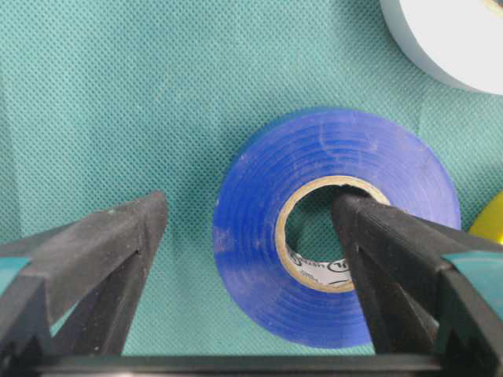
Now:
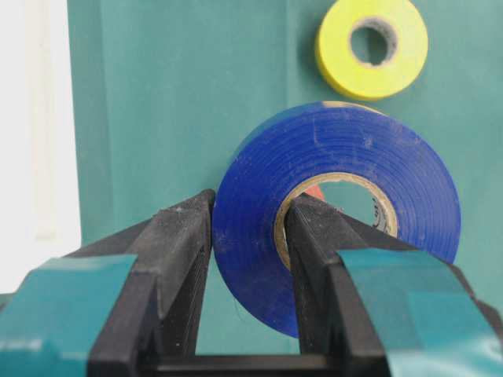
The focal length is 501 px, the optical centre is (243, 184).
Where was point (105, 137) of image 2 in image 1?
out of view
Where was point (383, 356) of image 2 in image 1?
on the gripper
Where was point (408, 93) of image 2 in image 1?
out of view
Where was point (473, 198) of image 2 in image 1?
out of view
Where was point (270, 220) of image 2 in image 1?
moved
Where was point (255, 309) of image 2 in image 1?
moved
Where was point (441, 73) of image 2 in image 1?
out of view
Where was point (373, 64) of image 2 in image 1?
out of view
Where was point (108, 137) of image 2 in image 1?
out of view
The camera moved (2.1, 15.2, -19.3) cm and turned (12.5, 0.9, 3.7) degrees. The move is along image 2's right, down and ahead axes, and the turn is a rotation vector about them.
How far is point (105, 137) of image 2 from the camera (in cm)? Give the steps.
Same point in image 1: out of view, so can't triangulate
Estimated depth: about 34.7 cm
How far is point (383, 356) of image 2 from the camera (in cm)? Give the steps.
Same point in image 1: it moves with the camera, so can't triangulate
Estimated depth: about 7.0 cm
